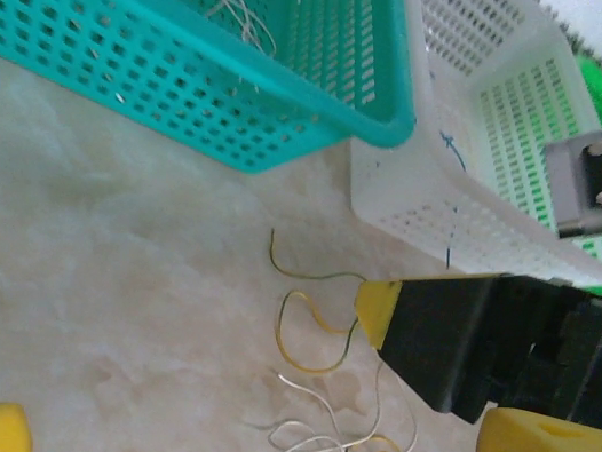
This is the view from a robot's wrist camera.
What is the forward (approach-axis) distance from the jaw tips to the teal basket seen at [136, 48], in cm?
15.6 centimetres.
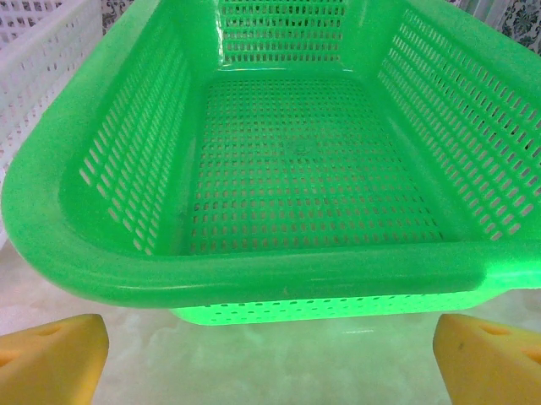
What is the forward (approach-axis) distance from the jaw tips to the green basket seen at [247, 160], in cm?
19.7 centimetres.
